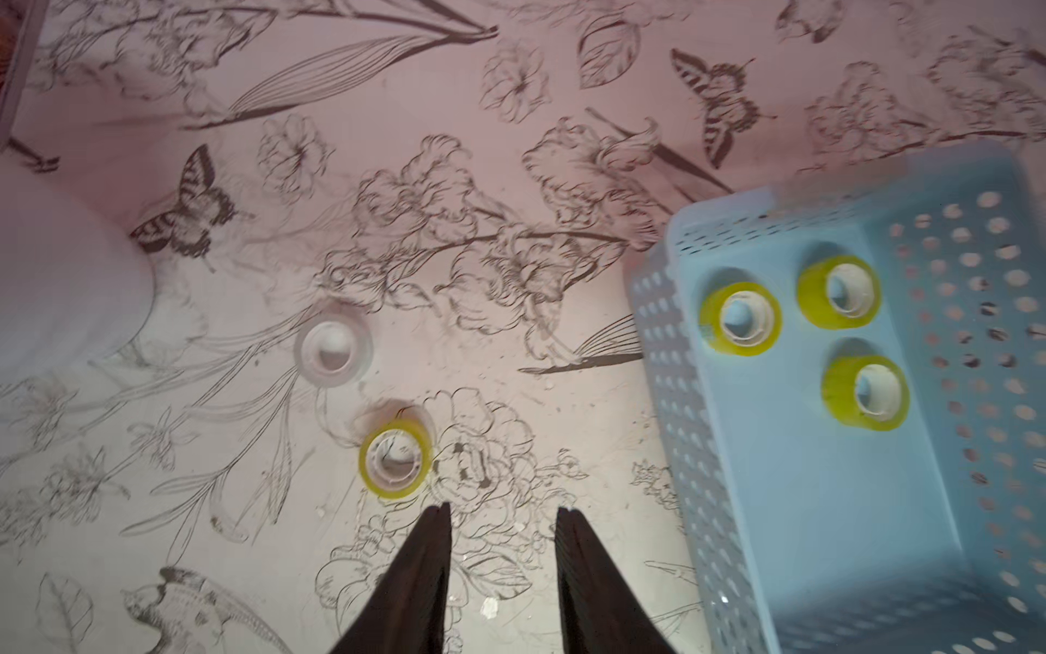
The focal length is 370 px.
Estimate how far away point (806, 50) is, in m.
0.30
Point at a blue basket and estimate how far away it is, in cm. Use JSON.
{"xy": [866, 541], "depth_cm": 25.7}
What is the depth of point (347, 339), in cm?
24.9
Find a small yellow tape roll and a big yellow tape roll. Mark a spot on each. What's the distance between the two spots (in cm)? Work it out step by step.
Small yellow tape roll: at (866, 396), depth ≈ 26.8 cm
Big yellow tape roll: at (742, 337), depth ≈ 26.9 cm
Offset across the image ≈ 9.9 cm
Depth offset = 26.9 − 26.8 = 0.1 cm
Total distance = √(offset across the image² + depth offset²) = √(9.9² + 0.1²) = 9.9 cm
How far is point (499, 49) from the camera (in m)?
0.29
